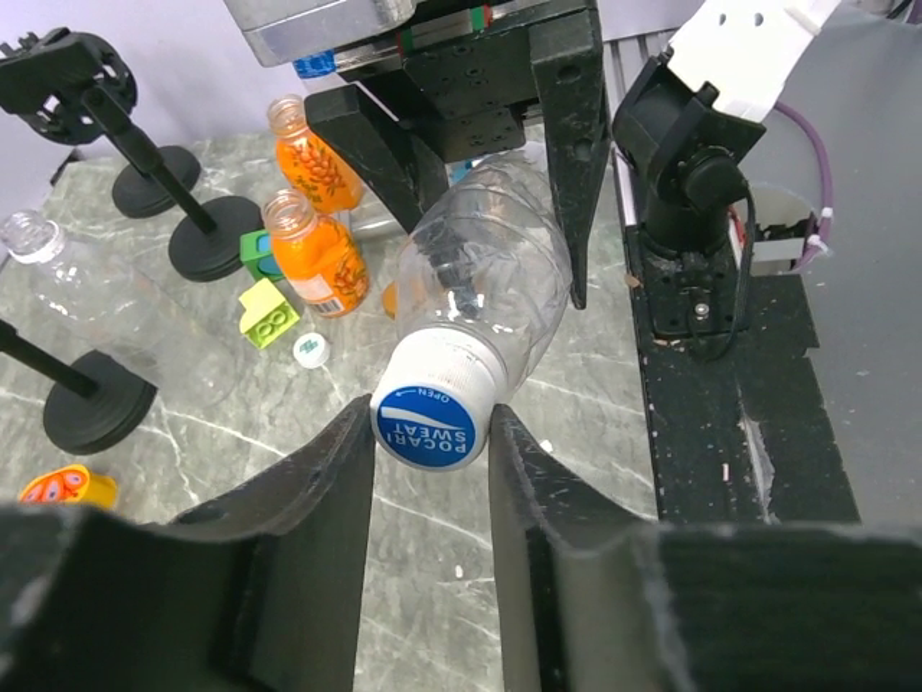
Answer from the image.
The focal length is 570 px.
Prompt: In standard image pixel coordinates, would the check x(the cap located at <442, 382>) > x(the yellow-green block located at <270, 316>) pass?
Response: yes

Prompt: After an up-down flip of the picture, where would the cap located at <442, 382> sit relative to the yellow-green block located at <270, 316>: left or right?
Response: right

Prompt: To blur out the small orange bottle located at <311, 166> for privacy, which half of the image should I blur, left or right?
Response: left

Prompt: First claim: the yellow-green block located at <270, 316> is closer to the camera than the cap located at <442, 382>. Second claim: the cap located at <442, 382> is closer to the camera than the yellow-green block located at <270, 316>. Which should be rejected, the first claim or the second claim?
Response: the first claim

